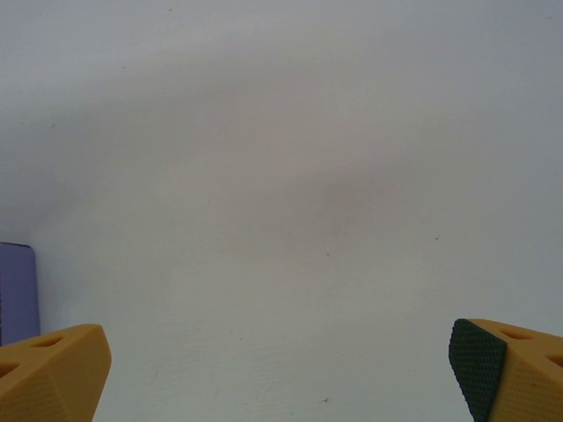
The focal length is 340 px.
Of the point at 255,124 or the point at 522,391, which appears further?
the point at 255,124

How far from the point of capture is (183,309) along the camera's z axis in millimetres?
252

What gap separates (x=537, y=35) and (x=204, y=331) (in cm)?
36.9

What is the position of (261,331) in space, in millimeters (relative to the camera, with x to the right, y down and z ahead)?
(-15, 85, 240)

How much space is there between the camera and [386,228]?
0.834 feet

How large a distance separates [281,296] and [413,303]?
9.1 centimetres

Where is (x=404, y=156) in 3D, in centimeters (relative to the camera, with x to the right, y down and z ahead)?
(9.6, -4.3, 27.2)

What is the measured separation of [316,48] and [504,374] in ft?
1.013

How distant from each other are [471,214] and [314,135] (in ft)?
0.443

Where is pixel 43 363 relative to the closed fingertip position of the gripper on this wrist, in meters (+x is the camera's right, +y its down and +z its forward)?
(-0.051, -0.004, -0.023)

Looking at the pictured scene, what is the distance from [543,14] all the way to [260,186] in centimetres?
29.4

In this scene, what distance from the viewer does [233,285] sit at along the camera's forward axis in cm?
25.4

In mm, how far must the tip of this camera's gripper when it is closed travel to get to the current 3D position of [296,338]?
152

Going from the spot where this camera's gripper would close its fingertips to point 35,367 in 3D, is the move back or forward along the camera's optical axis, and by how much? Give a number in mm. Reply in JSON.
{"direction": "back", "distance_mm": 25}

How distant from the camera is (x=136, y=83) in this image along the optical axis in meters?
0.331

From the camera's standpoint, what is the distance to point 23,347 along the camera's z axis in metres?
0.078

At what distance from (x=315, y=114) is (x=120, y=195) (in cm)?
18.0

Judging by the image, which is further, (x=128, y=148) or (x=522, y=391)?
(x=128, y=148)

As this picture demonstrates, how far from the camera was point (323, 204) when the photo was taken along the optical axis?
0.267m

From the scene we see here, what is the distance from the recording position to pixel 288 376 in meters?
0.228

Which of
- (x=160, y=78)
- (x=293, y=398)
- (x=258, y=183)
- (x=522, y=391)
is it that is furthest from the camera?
(x=160, y=78)

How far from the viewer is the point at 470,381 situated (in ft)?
0.289

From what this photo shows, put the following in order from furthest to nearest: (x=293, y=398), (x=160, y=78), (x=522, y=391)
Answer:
(x=160, y=78) > (x=293, y=398) > (x=522, y=391)

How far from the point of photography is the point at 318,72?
1.016 ft

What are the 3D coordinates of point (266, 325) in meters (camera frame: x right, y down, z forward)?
(-0.012, 0.081, 0.241)

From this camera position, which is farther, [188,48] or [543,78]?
[188,48]

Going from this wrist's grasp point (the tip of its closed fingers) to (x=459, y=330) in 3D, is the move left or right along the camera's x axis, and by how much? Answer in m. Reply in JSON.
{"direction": "right", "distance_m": 0.047}
